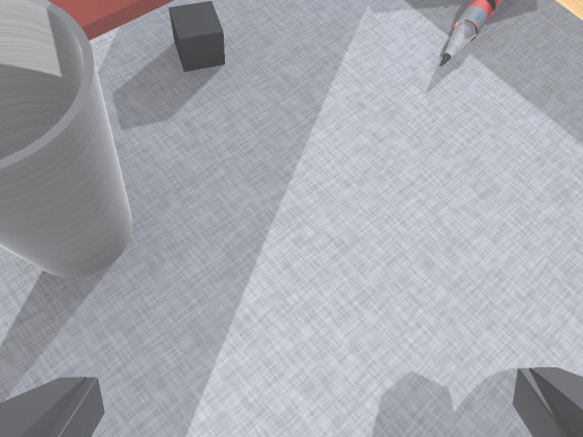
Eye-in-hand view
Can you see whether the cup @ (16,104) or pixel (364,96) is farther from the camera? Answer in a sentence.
Pixel (364,96) is more distant.

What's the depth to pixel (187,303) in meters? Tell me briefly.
Roughly 0.224 m.

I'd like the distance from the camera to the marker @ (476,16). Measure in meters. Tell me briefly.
Somewhere near 0.308 m.

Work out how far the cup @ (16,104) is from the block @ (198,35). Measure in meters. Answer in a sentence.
They're about 0.110 m apart.

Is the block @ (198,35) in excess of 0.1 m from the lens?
Yes.

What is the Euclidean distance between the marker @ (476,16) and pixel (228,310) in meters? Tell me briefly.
Somewhere around 0.246 m.

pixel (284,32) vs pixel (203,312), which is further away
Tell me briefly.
Looks like pixel (284,32).

